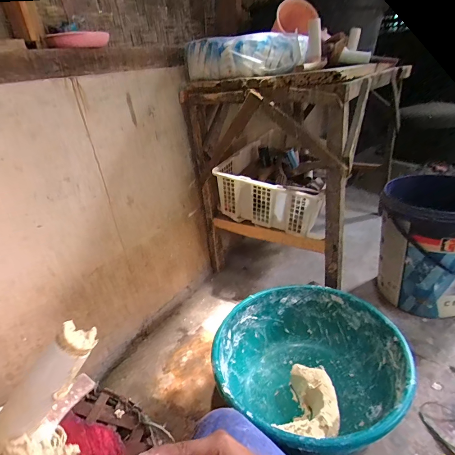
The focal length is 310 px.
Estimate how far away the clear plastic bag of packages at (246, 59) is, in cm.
90.1
